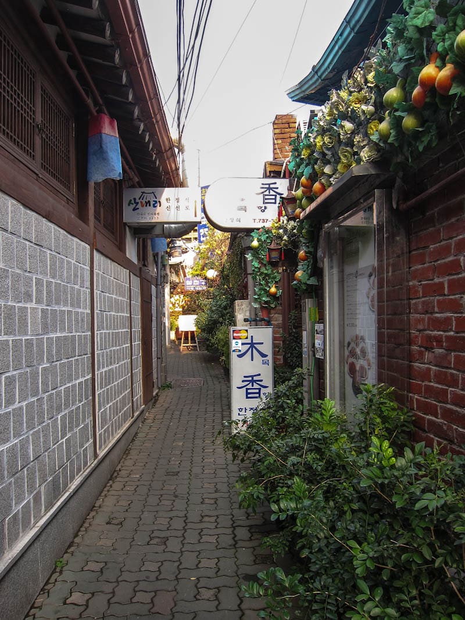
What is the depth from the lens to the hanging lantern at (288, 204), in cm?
554.3
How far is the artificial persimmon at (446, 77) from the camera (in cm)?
199.7
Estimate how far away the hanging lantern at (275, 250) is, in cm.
655.9
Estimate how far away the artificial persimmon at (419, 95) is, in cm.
218.0
